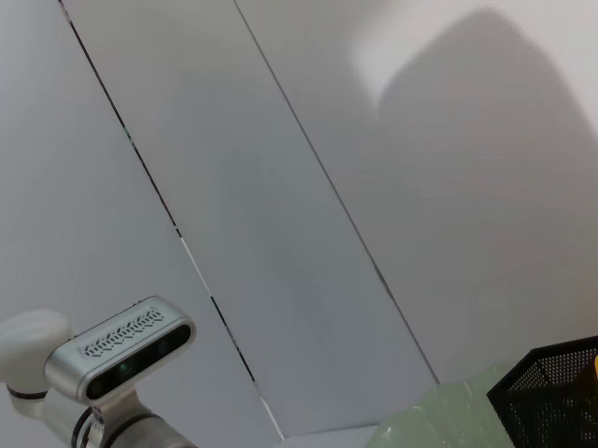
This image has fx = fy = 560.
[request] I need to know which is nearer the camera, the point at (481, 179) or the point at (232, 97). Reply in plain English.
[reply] Between the point at (232, 97) and the point at (481, 179), the nearer to the camera turns out to be the point at (481, 179).
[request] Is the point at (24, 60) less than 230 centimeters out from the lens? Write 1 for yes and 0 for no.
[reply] 1
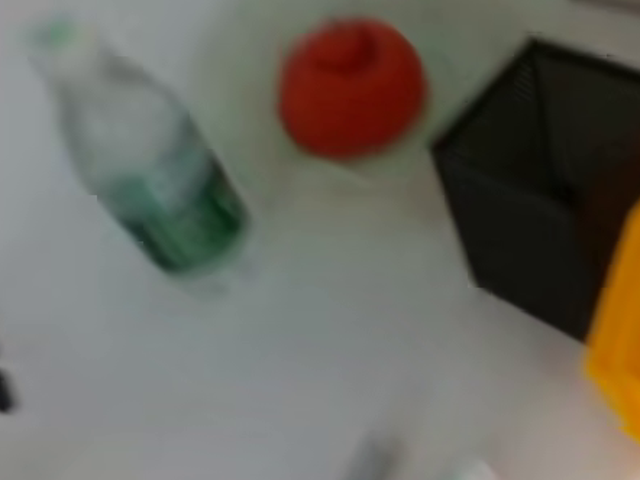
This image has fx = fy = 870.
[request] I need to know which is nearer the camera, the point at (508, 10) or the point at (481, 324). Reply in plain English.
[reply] Between the point at (481, 324) and the point at (508, 10), the nearer to the camera turns out to be the point at (481, 324).
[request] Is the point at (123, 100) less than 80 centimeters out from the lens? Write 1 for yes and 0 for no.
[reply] 1
